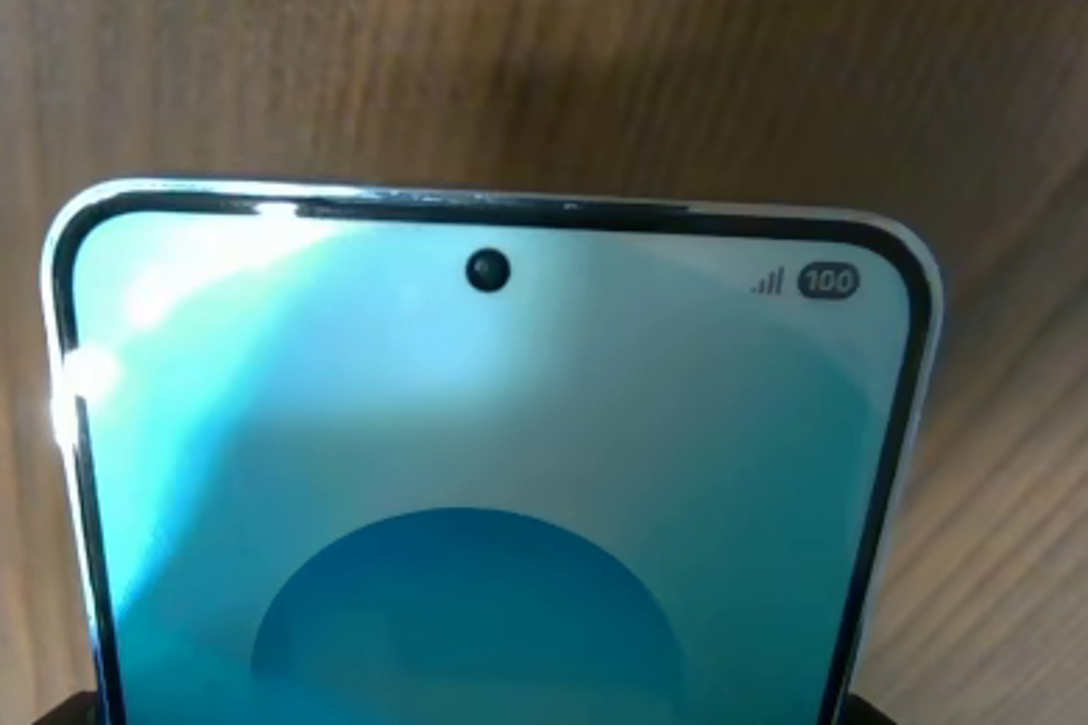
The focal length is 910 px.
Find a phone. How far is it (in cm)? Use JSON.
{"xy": [484, 433], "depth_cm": 8.0}
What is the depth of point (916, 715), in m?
0.247
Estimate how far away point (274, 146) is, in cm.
12.2
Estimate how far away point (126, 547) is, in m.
0.085
